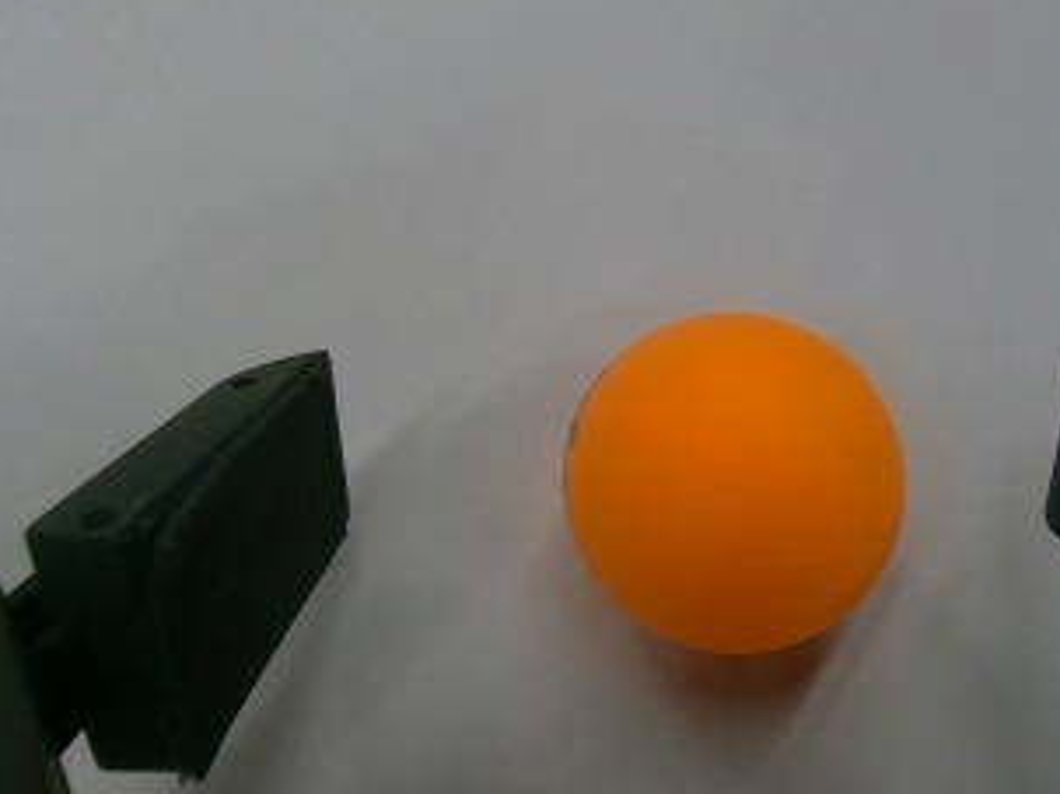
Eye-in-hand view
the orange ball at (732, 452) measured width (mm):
38
